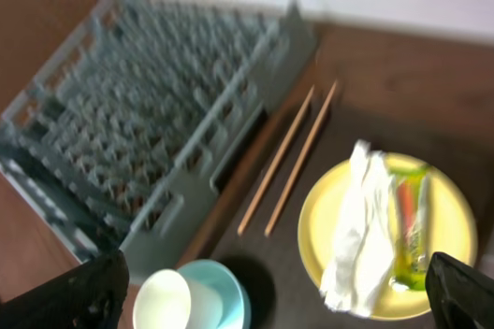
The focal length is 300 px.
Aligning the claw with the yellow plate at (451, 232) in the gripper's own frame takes 18.9 centimeters right and 12.6 centimeters down.
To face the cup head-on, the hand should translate 10.1 centimeters left and 19.5 centimeters down.
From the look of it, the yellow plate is 32.2 centimeters from the camera.
